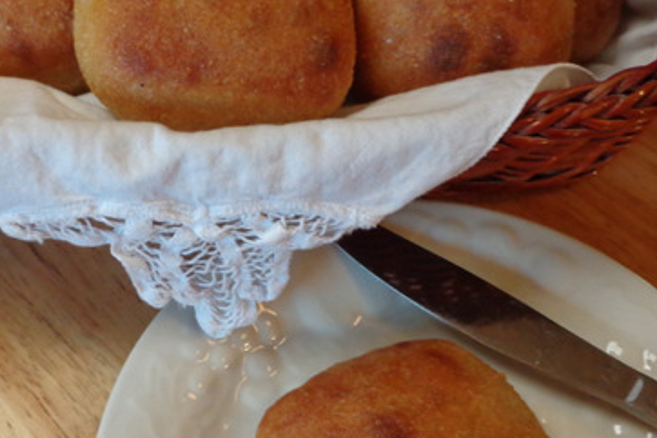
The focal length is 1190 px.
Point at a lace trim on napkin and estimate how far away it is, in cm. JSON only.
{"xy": [200, 255], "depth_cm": 30.5}
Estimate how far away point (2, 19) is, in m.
0.34
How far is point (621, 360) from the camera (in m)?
0.33
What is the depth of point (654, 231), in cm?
36.7
